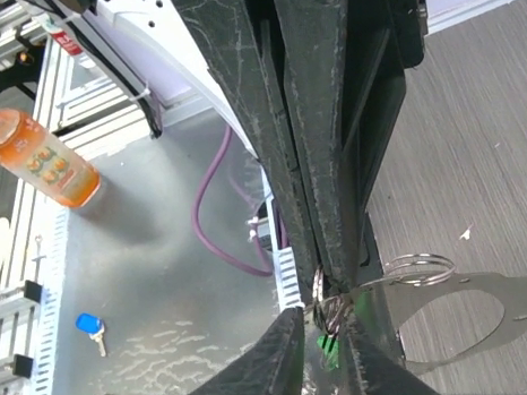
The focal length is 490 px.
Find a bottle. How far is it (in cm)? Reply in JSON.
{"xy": [16, 140], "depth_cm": 65.5}
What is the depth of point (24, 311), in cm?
71.6
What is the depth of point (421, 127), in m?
0.621
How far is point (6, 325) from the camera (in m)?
0.720
